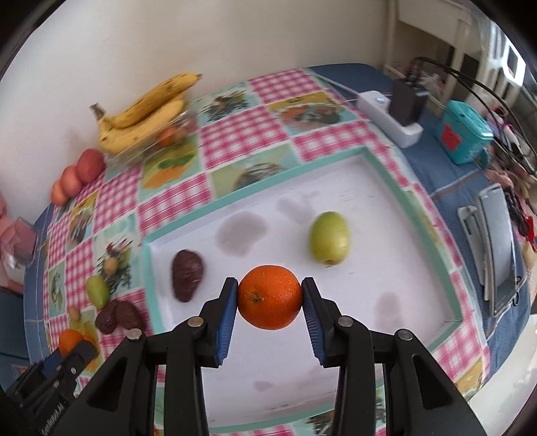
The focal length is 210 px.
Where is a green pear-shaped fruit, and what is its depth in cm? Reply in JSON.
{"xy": [329, 233], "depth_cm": 17.3}
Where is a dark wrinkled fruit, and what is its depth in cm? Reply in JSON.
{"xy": [187, 265], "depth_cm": 19.3}
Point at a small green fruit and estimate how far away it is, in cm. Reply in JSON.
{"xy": [97, 291], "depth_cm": 20.1}
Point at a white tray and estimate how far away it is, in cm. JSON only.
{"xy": [392, 282], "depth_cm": 17.8}
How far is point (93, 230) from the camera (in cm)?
27.7
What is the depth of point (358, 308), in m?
0.18
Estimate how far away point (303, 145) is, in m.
0.26
